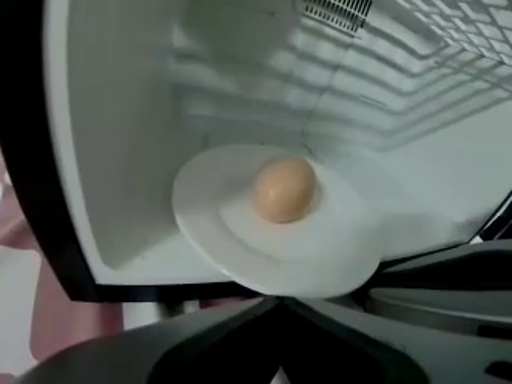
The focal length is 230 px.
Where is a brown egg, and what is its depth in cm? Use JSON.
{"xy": [281, 192], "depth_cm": 14.2}
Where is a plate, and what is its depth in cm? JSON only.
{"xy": [303, 252], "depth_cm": 14.3}
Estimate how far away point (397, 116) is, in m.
0.34
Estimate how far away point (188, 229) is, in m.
0.12
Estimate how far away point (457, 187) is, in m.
0.26
